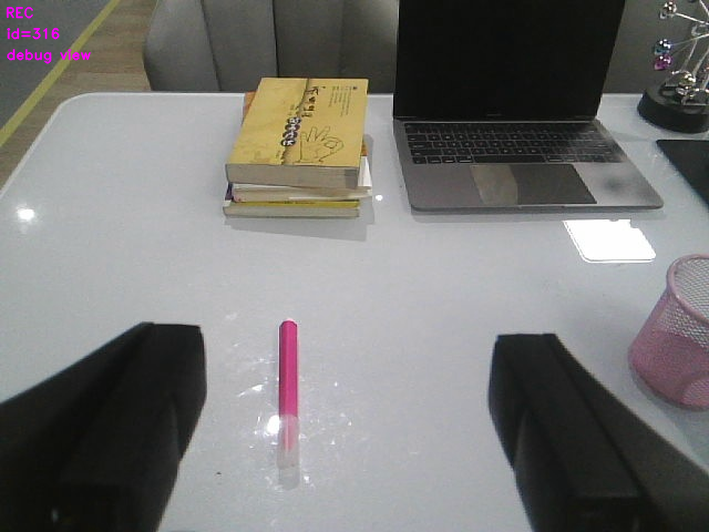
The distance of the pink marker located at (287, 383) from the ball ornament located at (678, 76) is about 75cm.
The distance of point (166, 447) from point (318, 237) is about 51cm.
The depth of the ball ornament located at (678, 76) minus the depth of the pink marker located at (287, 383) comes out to 37cm.
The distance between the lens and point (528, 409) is 9cm.
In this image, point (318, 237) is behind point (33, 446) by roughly 53cm.
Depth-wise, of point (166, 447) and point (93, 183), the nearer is point (166, 447).
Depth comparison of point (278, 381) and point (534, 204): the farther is point (534, 204).
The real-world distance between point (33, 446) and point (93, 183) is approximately 65cm.
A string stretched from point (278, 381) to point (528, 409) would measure 40cm.
